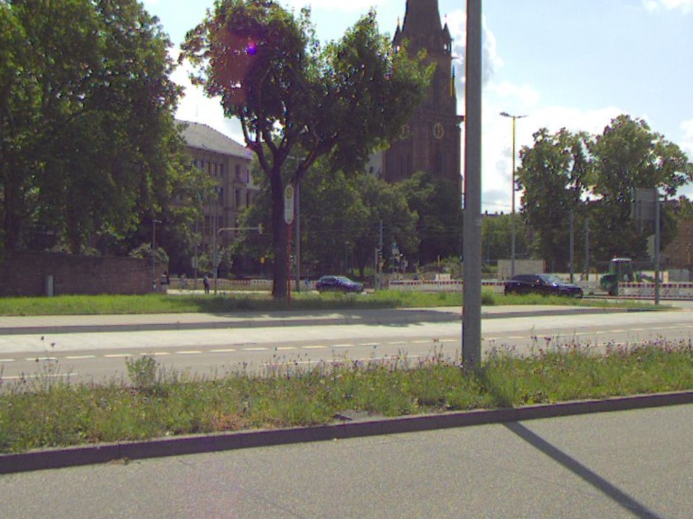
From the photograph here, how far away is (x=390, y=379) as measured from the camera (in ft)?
28.6

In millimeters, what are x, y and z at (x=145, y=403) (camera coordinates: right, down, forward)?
(-1637, 1116, 7060)

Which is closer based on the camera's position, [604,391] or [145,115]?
[604,391]

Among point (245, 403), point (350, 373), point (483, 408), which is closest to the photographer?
point (245, 403)

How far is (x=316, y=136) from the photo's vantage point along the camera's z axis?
32.2m

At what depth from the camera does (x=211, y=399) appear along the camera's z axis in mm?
7409

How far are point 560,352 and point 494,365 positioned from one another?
5.54 ft

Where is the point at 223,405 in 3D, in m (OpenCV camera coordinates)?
(-1.04, 1.17, 7.37)

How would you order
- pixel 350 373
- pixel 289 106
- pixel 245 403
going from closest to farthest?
pixel 245 403 < pixel 350 373 < pixel 289 106

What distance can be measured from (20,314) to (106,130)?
24457mm

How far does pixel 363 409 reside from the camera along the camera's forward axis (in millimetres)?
7738

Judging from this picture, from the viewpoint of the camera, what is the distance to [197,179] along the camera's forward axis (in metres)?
76.1

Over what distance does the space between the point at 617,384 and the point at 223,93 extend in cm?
2334

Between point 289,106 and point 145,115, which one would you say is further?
point 145,115

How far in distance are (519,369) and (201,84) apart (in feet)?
80.2

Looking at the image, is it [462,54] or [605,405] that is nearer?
[605,405]

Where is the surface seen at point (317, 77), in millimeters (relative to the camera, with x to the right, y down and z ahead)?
(-1054, -6099, 30974)

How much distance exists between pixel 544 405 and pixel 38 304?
1637cm

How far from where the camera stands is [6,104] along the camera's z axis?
48.4m

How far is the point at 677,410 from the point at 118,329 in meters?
12.7

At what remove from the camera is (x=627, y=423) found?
8.25 m

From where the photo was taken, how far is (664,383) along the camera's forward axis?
10.1m

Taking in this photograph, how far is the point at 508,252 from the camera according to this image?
77.3 metres
